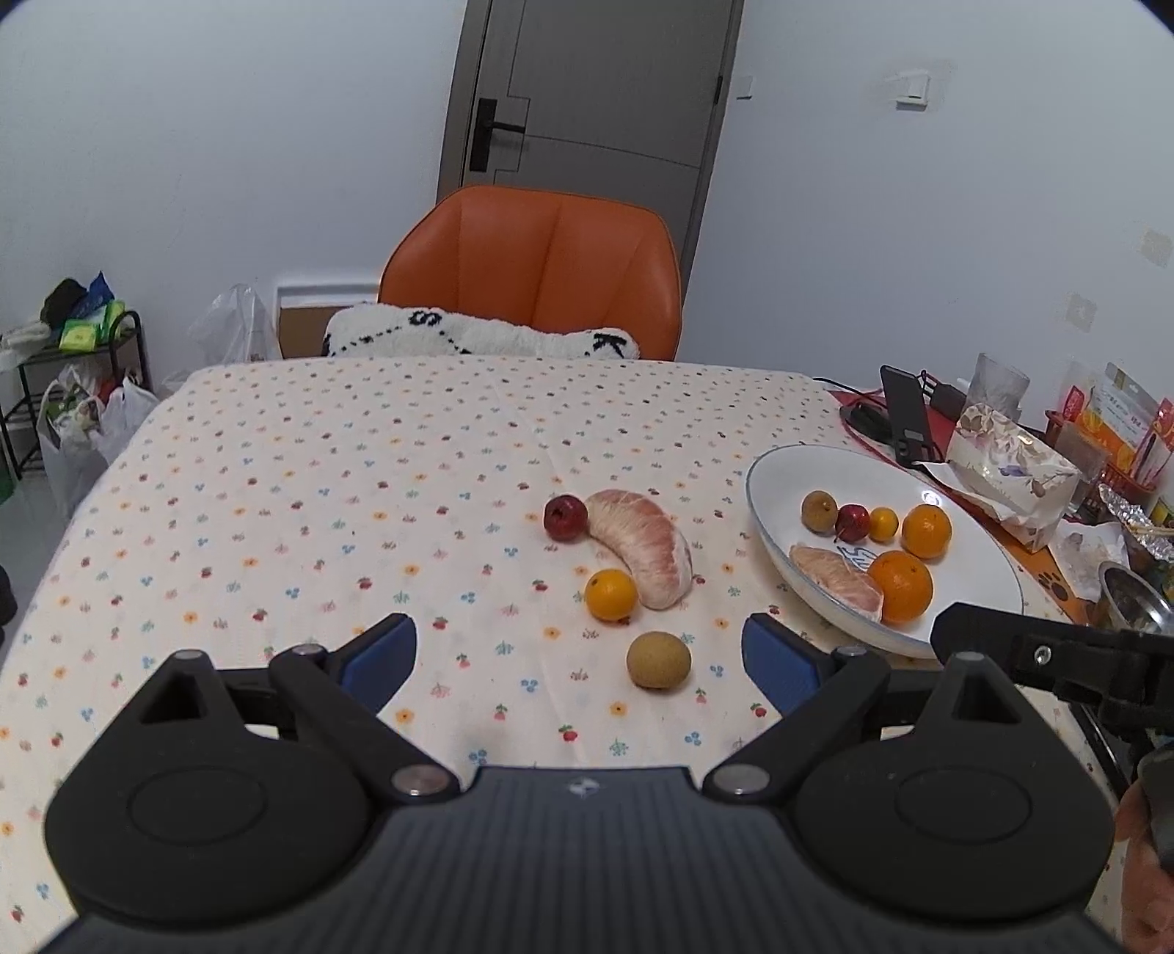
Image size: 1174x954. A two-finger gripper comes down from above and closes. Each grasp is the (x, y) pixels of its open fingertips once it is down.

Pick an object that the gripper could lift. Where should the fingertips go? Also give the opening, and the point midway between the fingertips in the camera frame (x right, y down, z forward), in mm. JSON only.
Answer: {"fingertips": [[649, 727], [658, 625]], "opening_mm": 60, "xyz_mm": [33, 81, 231]}

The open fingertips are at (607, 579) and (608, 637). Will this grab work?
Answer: Yes

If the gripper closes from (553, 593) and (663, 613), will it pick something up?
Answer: Yes

